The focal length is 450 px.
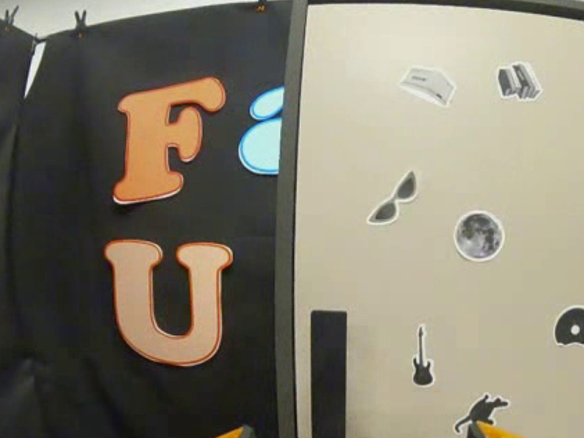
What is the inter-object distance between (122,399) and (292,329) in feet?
2.49

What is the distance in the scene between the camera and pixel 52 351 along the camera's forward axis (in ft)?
3.08

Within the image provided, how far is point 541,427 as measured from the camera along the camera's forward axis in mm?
317

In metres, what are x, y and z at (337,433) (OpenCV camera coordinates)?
(0.033, 0.207, 0.344)

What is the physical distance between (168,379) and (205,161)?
537 mm

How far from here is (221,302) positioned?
894 mm

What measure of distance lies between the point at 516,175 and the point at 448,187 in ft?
0.20

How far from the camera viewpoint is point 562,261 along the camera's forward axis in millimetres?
332

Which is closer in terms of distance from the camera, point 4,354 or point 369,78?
point 369,78

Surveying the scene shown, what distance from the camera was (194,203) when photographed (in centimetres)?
94.3

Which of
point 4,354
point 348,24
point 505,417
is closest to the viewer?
point 505,417

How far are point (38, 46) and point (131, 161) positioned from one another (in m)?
0.60

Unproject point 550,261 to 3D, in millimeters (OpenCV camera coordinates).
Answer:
(214, 39, 334)

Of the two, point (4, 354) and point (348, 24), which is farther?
point (4, 354)

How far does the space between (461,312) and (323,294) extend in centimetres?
11.4

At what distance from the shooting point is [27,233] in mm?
983

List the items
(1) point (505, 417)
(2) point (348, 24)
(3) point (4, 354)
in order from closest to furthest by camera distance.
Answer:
(1) point (505, 417), (2) point (348, 24), (3) point (4, 354)

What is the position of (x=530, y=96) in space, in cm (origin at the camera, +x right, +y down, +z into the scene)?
(20.7, -13.0, 35.1)

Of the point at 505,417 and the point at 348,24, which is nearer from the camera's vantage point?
the point at 505,417

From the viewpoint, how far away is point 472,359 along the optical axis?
337 mm

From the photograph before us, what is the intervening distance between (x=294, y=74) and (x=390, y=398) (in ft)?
1.10

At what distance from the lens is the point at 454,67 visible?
36.6 cm

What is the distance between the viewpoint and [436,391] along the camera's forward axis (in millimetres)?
340
